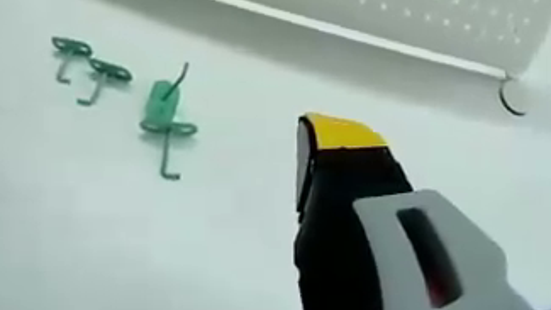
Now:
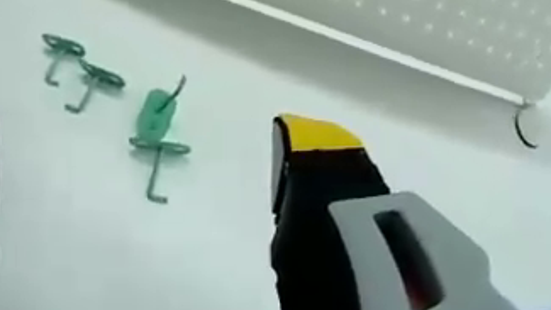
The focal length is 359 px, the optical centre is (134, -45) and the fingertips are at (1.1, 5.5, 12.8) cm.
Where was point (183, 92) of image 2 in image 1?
[185, 80]
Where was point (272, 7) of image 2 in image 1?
[258, 4]
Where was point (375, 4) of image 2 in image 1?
out of view
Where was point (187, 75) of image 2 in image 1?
[188, 64]
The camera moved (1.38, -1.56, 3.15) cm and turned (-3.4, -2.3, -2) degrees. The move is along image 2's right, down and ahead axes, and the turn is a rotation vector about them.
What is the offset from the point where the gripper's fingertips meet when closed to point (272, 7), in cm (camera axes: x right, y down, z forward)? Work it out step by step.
Match in image 1: (258, 4)
Lens distortion: small
Corrected for the turn = (258, 4) rotated by (3.4, 2.3, 2) degrees = (272, -12)
Parallax in y = -12 − 7 = -19 px
Pixels from centre = -12 − (-45) = 33 px
Depth = (focal length × move down − pixels from centre × move ahead) / parallax = (359 × (-1.56) − 33 × 3.15) / (-19) = (-560.04 − 103.95) / (-19) = -663.99 / (-19) = 34.9 cm
Right of the camera ≈ 14.2 cm
Down from the camera ≈ 5.4 cm
From the fingertips = (right, down, depth) − fingertips = (14.2, 5.4, 34.9) − (1.1, 5.5, 12.8) = (13.1, -0.1, 22.1) cm
If I closed now, would that point be between the fingertips? no
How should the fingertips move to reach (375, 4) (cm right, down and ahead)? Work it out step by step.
Match in image 1: out of view, so can't triangulate
Depth by eye ≈ 27.6 cm
Right of the camera ≈ 22.3 cm
Down from the camera ≈ 4.5 cm
From the fingertips = (right, down, depth) − fingertips = (22.3, 4.5, 27.6) − (1.1, 5.5, 12.8) = (21.2, -1.0, 14.8) cm
If I closed now, would that point be between the fingertips? no
